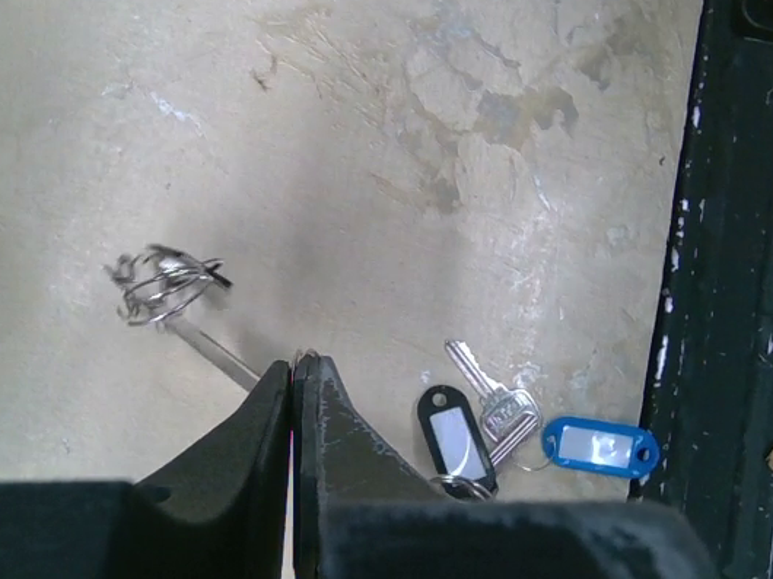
Would a 2 inches gap between the fingers be too small for the blue tag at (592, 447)? no
Could you work out how the silver key at (511, 407) must move to reach the blue tag at (592, 447), in terms of the camera's left/right, up/down and forward/back? right 1.3 inches, then down 0.6 inches, then back 0.2 inches
